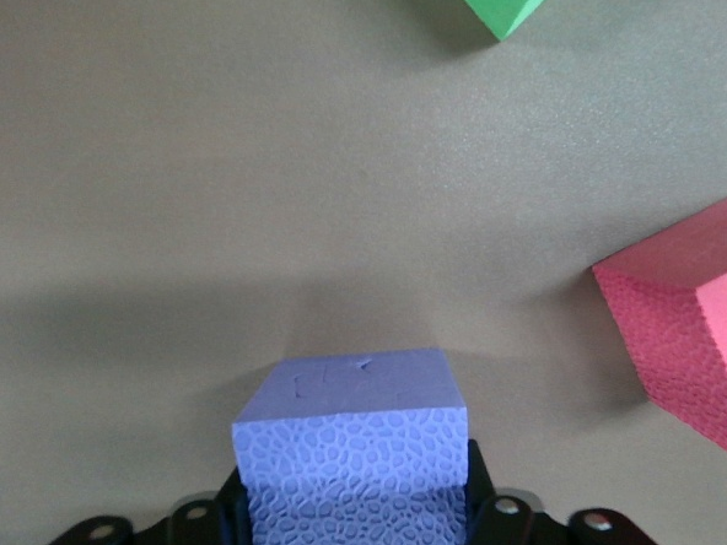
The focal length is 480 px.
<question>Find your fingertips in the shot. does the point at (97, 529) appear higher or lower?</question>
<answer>The point at (97, 529) is lower in the shot.</answer>
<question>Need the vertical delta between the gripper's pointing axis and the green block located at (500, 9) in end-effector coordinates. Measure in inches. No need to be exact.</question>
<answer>Up 6 inches.</answer>
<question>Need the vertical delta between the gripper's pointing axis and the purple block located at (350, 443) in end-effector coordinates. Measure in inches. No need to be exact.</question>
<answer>Up 1 inch.</answer>
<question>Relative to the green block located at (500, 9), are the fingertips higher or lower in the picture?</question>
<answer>The fingertips are lower in the picture.</answer>
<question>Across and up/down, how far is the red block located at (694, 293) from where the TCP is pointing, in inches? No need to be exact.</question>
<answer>Right 3 inches; up 2 inches.</answer>
